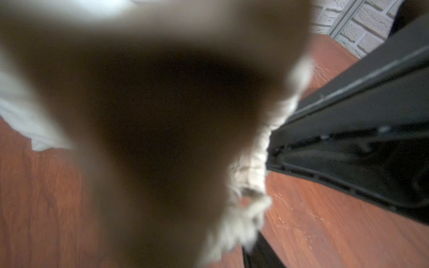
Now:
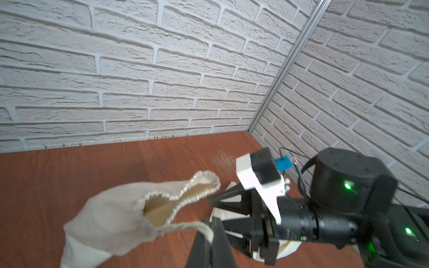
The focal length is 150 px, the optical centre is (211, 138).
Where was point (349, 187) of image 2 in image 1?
moved
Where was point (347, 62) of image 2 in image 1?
out of view
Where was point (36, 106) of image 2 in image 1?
out of view
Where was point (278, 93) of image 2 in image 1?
out of view
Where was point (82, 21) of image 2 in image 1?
out of view
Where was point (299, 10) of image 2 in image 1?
out of view
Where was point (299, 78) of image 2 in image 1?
out of view
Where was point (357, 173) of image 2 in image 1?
moved
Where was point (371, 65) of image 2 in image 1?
out of view
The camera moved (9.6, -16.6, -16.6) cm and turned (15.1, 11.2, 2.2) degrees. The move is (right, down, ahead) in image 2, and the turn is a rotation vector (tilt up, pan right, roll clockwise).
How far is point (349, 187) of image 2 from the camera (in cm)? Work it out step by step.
Match in image 1: it moved, so can't triangulate
Estimated depth: about 17.0 cm
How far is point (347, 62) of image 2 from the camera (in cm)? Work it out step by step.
Match in image 1: out of view, so can't triangulate
Estimated depth: about 54.8 cm
